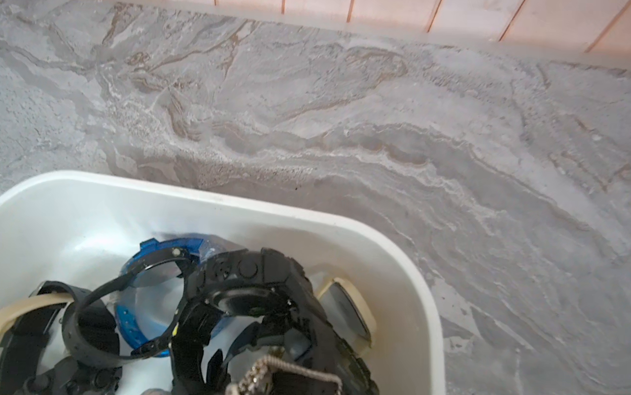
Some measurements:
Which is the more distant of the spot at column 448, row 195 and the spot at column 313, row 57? Farther: the spot at column 313, row 57
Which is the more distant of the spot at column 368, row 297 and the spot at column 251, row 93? Farther: the spot at column 251, row 93
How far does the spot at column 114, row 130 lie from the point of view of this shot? About 0.265 m.
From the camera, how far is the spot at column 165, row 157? That's 0.258 m.
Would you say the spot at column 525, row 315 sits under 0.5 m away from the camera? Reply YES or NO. YES
